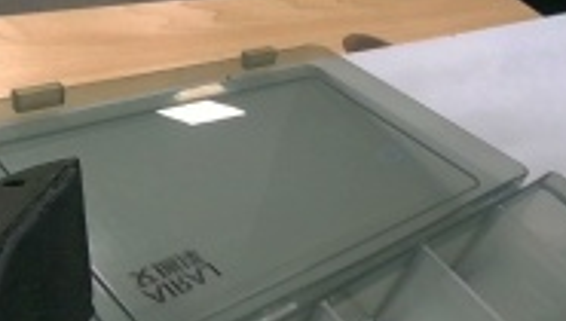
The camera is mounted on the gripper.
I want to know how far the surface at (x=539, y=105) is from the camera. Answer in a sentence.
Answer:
Along the camera's viewing axis, the surface at (x=539, y=105) is 0.424 m out.
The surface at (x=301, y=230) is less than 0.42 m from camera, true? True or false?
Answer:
true
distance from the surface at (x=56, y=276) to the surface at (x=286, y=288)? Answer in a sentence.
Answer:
The actual distance between the surface at (x=56, y=276) and the surface at (x=286, y=288) is close to 0.149 m.
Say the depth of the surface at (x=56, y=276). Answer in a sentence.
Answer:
The distance between the lens and the surface at (x=56, y=276) is 0.081 m.
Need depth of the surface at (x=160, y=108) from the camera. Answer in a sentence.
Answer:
From the viewpoint of this photo, the surface at (x=160, y=108) is 0.289 m away.
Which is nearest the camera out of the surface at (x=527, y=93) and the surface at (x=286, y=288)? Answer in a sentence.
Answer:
Of the two, the surface at (x=527, y=93) and the surface at (x=286, y=288), the one nearest the camera is the surface at (x=286, y=288).
